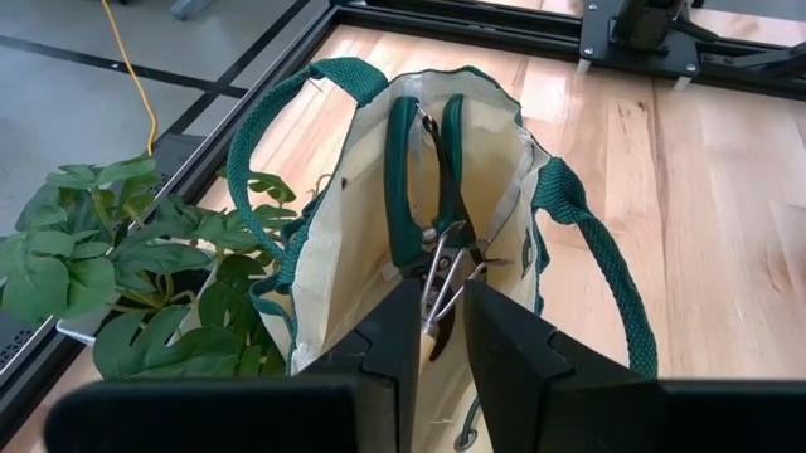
- What lateral direction in this image must the potted plant travel to become aligned with the gripper?
- Right.
- Which direction on screen, down or up, brings the green webbing handle located at (359, 79) to the potted plant?
- Down.
- Could you work out how the green woven handle located at (558, 199) must move to reach the green webbing handle located at (359, 79), in terms of the camera's left/right, up/down and forward/back?
- Left: 8.4 cm, up: 5.8 cm, forward: 2.4 cm.
- gripper needs to line up with the bag located at (494, 162). which way should it move sideways, left or right?
- Right.
- Judging by the image, which way, down or up, should the green webbing handle located at (359, 79) go to reach the bag located at (494, 162)?
- Down.
